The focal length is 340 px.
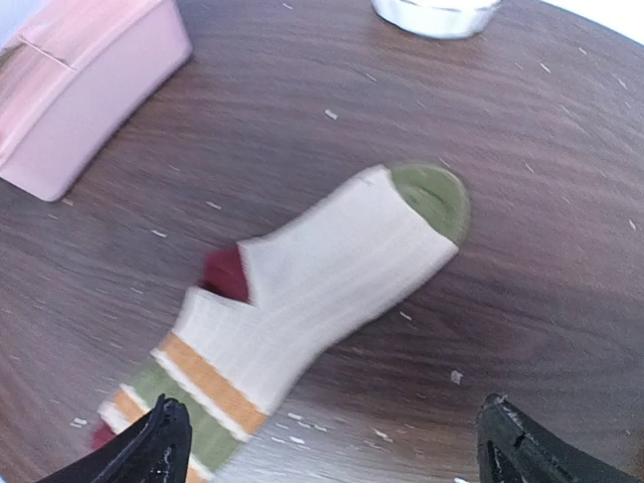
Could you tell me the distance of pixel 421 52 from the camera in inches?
10.90

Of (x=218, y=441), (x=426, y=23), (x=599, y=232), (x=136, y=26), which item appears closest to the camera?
(x=218, y=441)

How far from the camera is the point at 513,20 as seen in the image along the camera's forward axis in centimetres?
29.4

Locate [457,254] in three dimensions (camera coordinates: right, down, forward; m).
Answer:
(0.084, 0.009, 0.210)

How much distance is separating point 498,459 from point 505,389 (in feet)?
0.398

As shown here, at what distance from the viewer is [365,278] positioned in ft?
0.687

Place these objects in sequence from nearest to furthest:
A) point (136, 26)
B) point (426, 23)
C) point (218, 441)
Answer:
point (218, 441) → point (136, 26) → point (426, 23)

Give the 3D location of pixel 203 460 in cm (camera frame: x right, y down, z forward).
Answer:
(-7.8, 14.0, 17.6)

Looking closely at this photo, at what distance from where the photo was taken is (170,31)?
260 mm

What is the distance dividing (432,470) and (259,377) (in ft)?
0.393

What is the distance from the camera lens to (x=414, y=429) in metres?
0.175

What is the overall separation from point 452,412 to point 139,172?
29.4 cm

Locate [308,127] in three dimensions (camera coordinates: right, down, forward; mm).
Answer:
(-14, -86, 254)

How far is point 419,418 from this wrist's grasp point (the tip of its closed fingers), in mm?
112

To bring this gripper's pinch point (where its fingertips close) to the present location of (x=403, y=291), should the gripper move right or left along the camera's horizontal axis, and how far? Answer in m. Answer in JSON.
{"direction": "right", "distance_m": 0.045}

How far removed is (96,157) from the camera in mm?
269

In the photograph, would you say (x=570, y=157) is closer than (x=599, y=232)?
No

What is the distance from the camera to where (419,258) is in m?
0.210

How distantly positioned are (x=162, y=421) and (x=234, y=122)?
23.8 centimetres

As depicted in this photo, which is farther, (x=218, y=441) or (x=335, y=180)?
(x=335, y=180)

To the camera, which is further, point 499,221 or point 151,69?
point 151,69

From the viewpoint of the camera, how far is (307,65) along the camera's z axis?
0.917ft

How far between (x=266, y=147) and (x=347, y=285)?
0.122 m

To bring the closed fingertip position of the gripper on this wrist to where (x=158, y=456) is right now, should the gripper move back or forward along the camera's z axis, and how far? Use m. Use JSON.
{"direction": "back", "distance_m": 0.020}

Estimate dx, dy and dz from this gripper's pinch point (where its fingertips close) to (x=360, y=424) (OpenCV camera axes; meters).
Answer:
(0.018, 0.054, 0.087)

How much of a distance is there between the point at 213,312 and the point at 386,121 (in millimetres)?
187

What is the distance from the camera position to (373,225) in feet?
0.721
